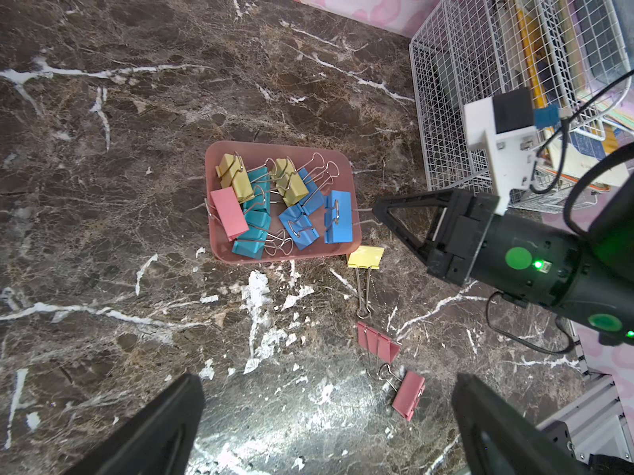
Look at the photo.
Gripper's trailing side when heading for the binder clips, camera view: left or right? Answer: right
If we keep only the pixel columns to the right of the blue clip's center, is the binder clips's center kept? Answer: no
